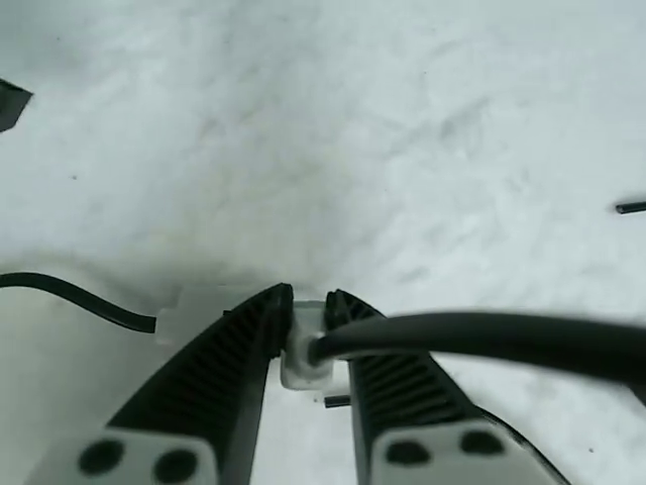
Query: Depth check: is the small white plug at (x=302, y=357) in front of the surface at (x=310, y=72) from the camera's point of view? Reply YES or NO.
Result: YES
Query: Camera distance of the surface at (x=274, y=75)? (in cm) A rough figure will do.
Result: 20cm
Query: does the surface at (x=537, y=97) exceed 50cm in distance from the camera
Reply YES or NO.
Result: NO
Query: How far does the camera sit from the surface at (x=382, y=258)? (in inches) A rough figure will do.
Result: 7in
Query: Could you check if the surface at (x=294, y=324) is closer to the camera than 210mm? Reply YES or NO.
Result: YES
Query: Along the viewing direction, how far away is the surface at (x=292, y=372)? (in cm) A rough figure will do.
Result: 12cm
